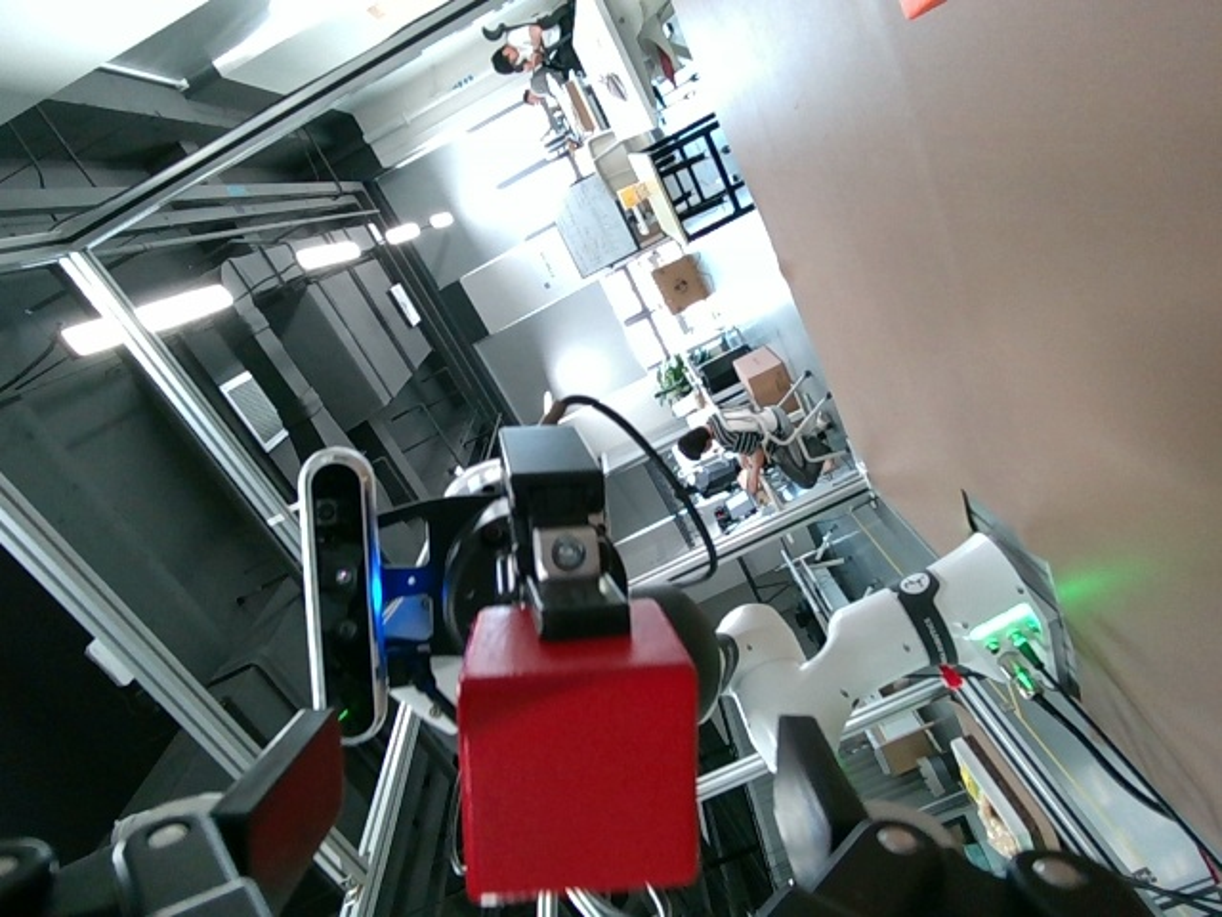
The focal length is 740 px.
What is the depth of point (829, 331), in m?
1.334
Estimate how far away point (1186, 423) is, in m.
0.481
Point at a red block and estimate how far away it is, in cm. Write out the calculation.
Pixel: (575, 726)
Edge pixels: (461, 756), (696, 747)
Apparent size = √((696 - 461)² + (756 - 747)²) = 235 px
Actual size ≈ 4.9 cm
Distance = focal length × actual size / apparent size = 740 × 4.9 / 235 = 15.4 cm
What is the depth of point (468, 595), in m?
0.321
